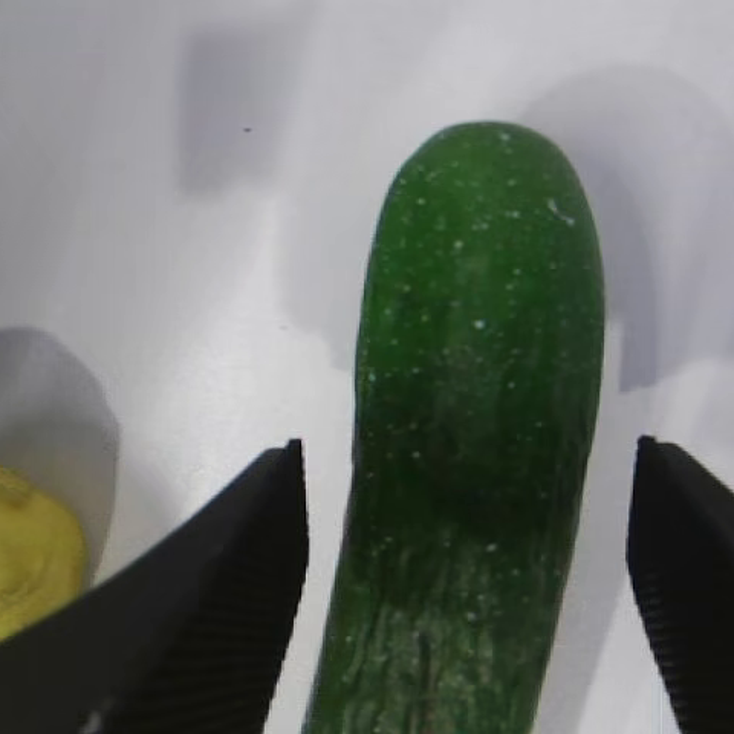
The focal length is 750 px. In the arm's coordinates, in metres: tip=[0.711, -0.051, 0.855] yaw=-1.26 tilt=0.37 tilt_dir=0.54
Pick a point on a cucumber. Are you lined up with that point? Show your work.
Cucumber: pixel (476, 444)
Going straight down, the gripper lands at: (464, 496)
Gap right in the image ~ 0.002 m
Gap up in the image ~ 0.009 m
Image right, in the arm's axes = (cos(yaw), sin(yaw)) = (cos(-1.26), sin(-1.26)) = (0.306, -0.952)
Image up, in the arm's axes = (-sin(yaw), cos(yaw)) = (0.952, 0.306)
Move = gap right * image right + gap up * image up = 0.002 * (0.306, -0.952) + 0.009 * (0.952, 0.306) = (0.009, 0.001) m
Target = tip + move = (0.711, -0.051) + (0.009, 0.001) = (0.720, -0.050) m
Distance to move = sqrt(0.009**2 + 0.001**2) = 0.009 m
Lined up (within 0.02 m)? 0.009 < 0.02, so yes
